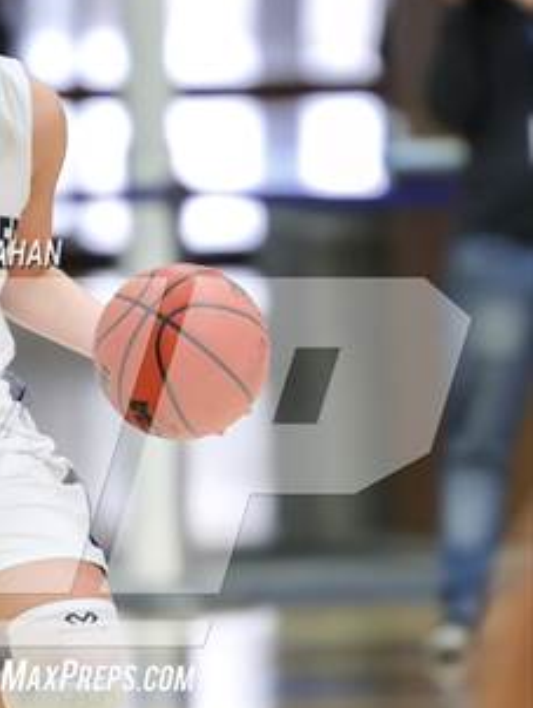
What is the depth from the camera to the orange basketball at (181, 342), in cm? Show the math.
Edges: (183, 264), (183, 441)
Physical size parallel to the image plane ≈ 27.6 cm
Apparent size = 441 − 264 = 177 px
Focal length ≈ 6940 px
Distance from the camera = focal length × physical size / apparent size = 6940 × 27.6 / 177 = 1082.2 cm
